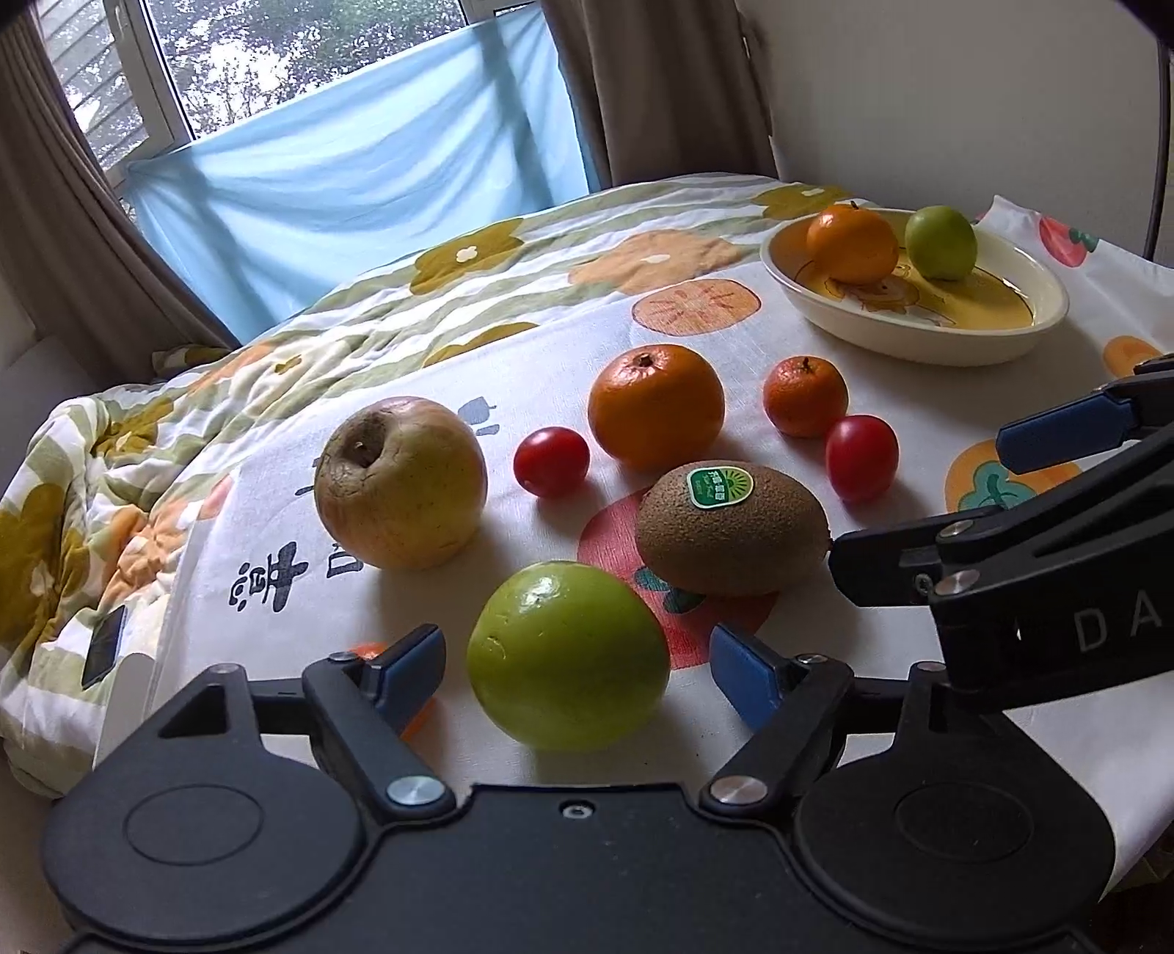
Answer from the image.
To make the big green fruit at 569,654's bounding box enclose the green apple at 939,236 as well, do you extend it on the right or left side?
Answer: right
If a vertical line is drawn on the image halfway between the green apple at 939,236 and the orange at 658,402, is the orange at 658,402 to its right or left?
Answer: left
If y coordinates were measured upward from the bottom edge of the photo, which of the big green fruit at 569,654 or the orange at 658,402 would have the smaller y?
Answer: the big green fruit
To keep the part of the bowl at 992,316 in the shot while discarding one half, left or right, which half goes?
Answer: left
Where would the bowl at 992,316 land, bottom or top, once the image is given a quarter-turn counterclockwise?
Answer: top
